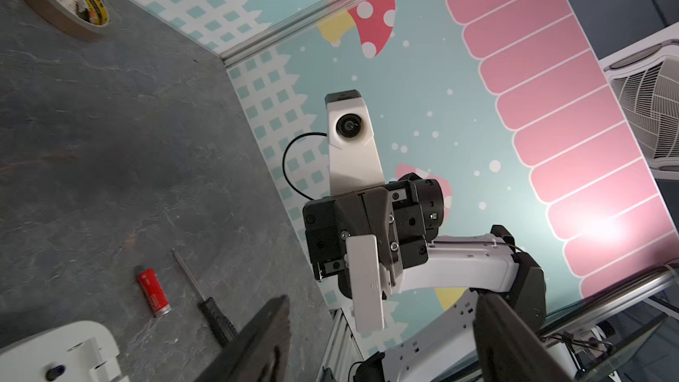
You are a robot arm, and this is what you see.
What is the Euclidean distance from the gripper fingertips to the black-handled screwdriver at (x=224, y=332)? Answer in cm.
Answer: 35.8 cm
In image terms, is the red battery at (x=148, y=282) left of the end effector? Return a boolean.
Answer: True
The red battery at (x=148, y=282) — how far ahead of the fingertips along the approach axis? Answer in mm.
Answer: 143 mm
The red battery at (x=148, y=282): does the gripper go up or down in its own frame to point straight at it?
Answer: Down
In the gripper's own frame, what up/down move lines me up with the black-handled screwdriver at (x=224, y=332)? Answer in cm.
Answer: Down by 25.6 cm
